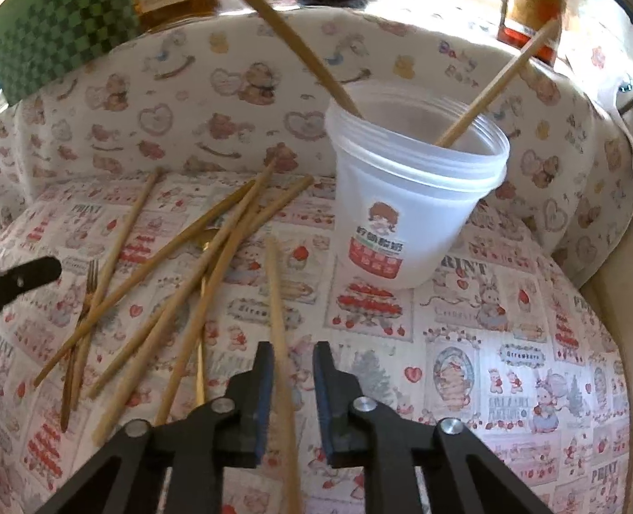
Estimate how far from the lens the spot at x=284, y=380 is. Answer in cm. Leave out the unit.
13.7
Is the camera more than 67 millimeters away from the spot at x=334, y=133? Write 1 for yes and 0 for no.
1
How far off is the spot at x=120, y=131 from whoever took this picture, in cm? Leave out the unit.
20.8
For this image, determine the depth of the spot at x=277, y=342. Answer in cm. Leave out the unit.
15.0
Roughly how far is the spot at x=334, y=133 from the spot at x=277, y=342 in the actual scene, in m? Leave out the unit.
0.111
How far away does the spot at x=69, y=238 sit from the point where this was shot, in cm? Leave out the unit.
19.8
